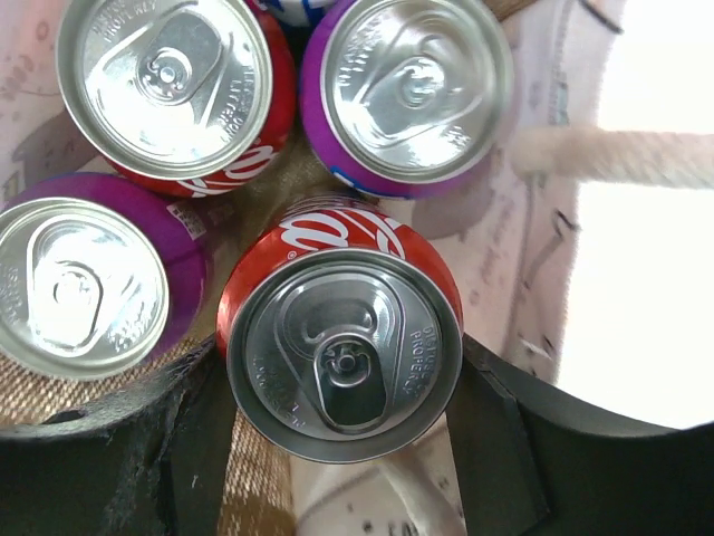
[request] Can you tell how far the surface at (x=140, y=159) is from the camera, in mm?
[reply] 116 mm
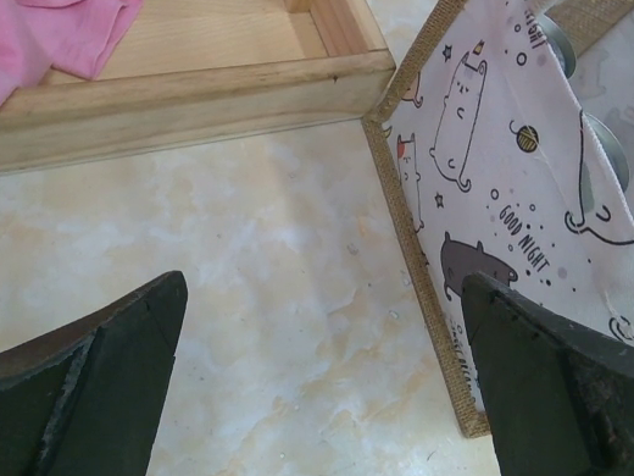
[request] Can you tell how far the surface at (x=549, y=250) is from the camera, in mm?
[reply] 199 mm
